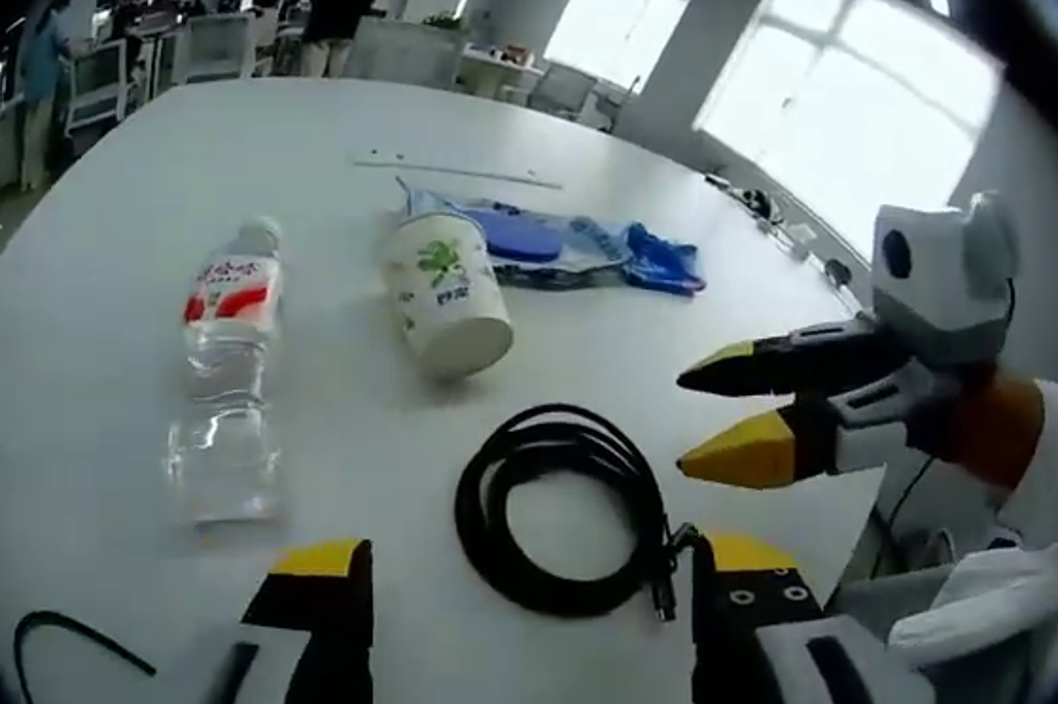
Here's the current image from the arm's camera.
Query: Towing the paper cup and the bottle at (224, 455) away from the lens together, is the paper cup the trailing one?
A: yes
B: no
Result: B
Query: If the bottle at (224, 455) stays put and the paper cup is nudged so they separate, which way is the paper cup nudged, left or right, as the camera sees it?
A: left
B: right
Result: B
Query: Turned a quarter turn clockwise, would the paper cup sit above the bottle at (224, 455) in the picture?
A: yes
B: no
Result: B
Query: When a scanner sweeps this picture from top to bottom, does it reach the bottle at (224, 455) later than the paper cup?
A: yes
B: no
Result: A
